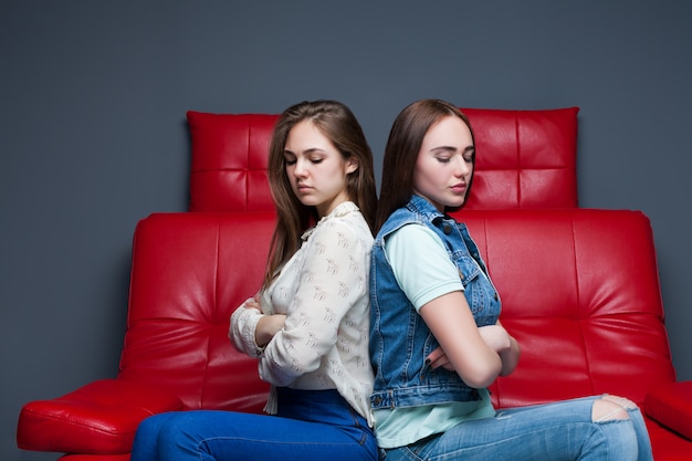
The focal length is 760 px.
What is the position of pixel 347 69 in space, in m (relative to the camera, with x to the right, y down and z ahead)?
(0.01, -0.65, 3.05)

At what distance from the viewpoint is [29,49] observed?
303cm

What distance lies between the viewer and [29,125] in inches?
118

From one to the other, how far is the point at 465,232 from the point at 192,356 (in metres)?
1.10

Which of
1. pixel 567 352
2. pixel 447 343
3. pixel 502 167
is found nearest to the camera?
pixel 447 343

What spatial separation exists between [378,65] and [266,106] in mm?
478

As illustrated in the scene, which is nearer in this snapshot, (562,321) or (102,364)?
(562,321)

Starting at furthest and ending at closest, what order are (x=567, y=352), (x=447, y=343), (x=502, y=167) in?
(x=502, y=167)
(x=567, y=352)
(x=447, y=343)

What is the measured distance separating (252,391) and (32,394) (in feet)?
3.64

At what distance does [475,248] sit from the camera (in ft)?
5.73

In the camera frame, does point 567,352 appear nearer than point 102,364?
Yes

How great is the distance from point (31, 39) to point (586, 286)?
2.31 m

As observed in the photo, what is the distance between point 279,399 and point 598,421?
2.35ft

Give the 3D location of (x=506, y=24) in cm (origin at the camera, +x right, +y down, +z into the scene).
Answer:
(65, -83, 308)

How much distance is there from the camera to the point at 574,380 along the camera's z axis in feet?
7.68

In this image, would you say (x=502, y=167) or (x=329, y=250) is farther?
(x=502, y=167)

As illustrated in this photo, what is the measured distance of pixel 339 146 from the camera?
70.1 inches

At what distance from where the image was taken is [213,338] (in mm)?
2455

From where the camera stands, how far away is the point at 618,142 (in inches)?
119

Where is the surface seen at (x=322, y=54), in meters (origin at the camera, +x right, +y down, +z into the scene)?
(-0.10, -0.71, 3.06)

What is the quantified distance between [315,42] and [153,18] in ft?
2.15

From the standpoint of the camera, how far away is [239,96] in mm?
3029

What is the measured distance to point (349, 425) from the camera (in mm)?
1626
